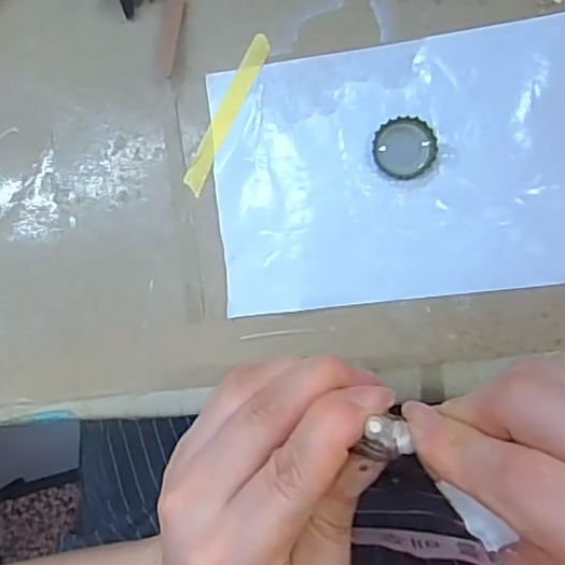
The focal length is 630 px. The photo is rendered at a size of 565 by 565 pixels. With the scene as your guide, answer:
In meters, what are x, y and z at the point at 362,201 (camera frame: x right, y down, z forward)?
(0.037, -0.040, 0.307)

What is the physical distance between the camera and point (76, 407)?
1.054 ft

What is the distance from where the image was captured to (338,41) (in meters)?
0.300

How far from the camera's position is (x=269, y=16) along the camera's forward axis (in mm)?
299

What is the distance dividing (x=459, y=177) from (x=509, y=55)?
0.060 m

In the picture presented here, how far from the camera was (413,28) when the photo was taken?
298mm

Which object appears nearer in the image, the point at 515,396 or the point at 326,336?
the point at 515,396

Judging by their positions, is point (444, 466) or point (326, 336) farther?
point (326, 336)

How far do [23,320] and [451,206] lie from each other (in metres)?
0.221

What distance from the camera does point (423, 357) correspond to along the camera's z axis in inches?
12.42

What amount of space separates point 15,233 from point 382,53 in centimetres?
20.4

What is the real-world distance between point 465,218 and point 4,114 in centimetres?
23.5

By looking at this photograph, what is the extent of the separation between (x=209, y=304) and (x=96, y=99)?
0.119 m

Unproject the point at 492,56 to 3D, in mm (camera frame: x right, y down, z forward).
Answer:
(95, -106, 298)

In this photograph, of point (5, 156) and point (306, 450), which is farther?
point (5, 156)

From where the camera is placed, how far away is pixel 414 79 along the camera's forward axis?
29.9 centimetres

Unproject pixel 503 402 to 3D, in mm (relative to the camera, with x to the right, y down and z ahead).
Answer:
(61, 33, 198)

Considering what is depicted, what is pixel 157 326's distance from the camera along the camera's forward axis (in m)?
0.315

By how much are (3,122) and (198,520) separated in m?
0.222

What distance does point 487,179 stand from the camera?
11.99 inches

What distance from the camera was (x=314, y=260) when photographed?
0.310 meters
